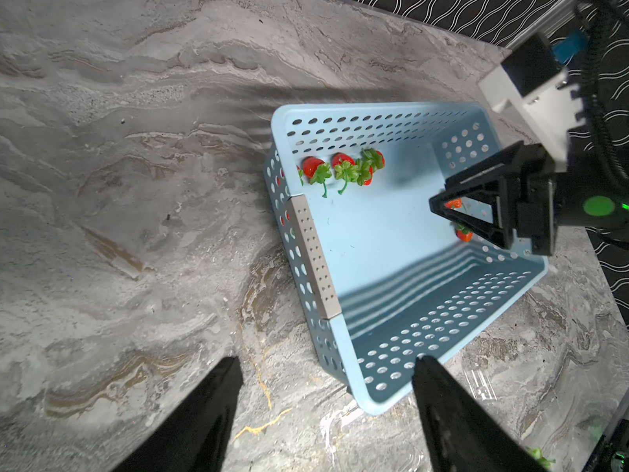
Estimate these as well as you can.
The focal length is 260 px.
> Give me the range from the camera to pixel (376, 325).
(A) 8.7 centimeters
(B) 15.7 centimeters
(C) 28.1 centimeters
C
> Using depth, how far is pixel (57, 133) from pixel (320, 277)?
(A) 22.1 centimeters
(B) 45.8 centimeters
A
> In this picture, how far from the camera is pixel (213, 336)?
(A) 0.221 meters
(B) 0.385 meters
A
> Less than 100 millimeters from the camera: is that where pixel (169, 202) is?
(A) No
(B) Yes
A
